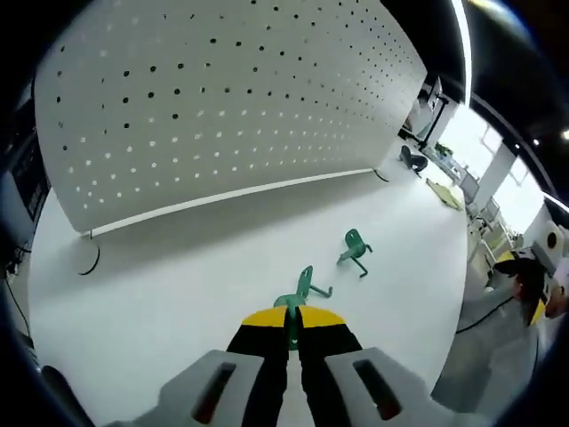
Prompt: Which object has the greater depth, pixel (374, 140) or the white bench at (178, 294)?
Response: It's pixel (374, 140).

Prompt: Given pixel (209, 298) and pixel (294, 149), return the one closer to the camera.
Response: Looks like pixel (209, 298).

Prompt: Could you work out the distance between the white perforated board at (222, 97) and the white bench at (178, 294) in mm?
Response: 202 mm or so.

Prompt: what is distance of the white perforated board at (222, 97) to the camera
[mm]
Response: It's roughly 154 mm from the lens.

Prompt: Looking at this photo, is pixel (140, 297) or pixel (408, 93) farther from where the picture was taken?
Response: Pixel (408, 93) is farther.

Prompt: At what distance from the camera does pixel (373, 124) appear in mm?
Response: Somewhere near 345 mm.

